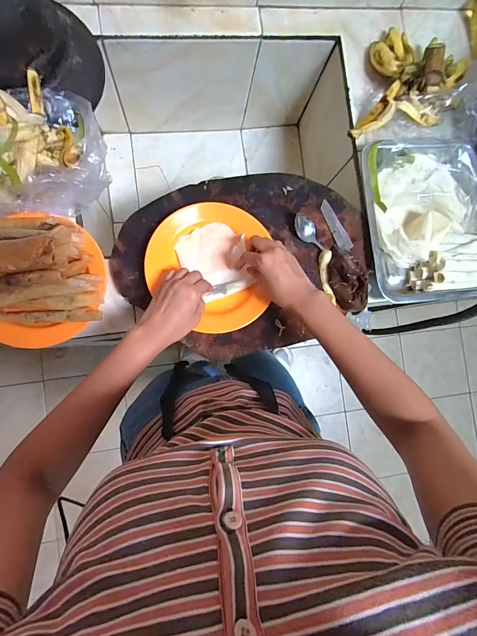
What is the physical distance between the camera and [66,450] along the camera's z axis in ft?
1.205

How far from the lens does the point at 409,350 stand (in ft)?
4.742

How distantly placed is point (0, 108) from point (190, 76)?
1.238 ft

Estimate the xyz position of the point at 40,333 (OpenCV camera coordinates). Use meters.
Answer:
(-0.341, 0.027, 0.568)

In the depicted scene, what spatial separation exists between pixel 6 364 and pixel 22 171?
37.61 inches

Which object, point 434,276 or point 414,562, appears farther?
point 434,276

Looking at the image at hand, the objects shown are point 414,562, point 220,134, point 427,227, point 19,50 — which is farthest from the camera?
point 220,134

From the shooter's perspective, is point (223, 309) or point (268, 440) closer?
point (268, 440)

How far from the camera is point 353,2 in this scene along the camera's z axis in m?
0.640

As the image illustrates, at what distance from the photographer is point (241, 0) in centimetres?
61.1

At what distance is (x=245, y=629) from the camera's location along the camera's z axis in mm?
155

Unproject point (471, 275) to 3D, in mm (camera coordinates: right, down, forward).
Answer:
(421, -76, 598)

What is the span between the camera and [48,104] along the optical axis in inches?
20.59

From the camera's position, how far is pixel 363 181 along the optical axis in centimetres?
60.1

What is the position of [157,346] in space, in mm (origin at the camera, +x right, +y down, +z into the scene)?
(-111, 39, 452)

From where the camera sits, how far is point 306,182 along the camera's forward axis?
1.989ft

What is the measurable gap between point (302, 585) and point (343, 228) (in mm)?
536

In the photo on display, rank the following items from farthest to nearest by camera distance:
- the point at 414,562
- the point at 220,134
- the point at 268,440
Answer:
the point at 220,134 → the point at 268,440 → the point at 414,562

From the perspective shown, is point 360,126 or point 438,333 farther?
point 438,333

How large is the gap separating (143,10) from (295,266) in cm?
56.0

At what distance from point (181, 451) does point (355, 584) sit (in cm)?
14.5

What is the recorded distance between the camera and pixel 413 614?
16.1 cm

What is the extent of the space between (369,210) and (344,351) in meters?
0.300
